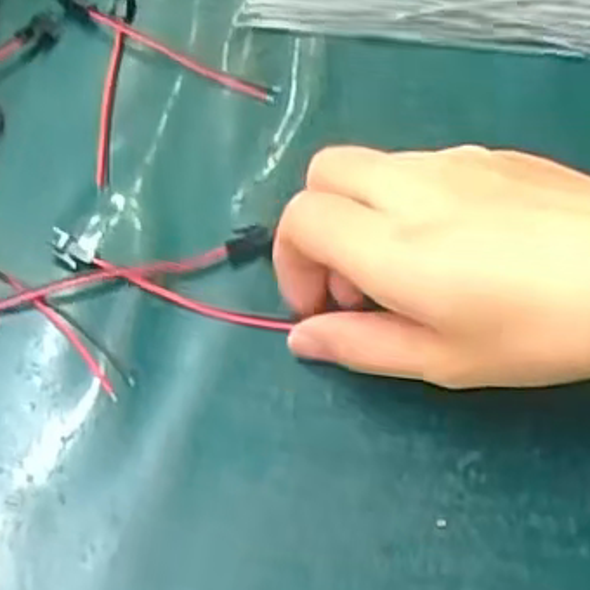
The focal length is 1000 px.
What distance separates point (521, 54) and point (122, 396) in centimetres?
21.7

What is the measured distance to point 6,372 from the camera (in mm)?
333

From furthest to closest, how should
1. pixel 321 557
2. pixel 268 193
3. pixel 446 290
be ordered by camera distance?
1. pixel 268 193
2. pixel 321 557
3. pixel 446 290

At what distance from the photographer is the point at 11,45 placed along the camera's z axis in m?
0.401

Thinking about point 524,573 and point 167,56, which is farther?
point 167,56

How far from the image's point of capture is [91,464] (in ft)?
1.036

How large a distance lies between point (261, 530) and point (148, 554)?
35 mm

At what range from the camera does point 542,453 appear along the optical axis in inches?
12.35

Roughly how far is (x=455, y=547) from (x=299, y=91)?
0.190m

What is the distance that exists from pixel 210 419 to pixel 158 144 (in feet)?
0.380

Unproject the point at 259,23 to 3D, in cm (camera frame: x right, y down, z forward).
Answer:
(-1.5, -11.2, 41.5)

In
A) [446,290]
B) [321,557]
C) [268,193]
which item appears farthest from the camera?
[268,193]

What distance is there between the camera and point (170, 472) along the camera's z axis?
31.5 centimetres

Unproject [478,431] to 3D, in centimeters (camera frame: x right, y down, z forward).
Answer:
(5.9, 4.4, 31.9)

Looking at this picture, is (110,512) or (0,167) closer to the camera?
(110,512)

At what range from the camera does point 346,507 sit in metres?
0.309

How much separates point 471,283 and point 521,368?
0.032 m

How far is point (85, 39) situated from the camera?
42.0 cm

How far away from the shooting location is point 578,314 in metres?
0.264

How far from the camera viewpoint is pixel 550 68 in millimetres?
413

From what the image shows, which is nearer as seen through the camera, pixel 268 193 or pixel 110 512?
pixel 110 512

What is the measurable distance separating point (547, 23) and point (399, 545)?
229 mm

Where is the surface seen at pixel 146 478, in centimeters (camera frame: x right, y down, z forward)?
(-4.7, 5.8, 31.4)
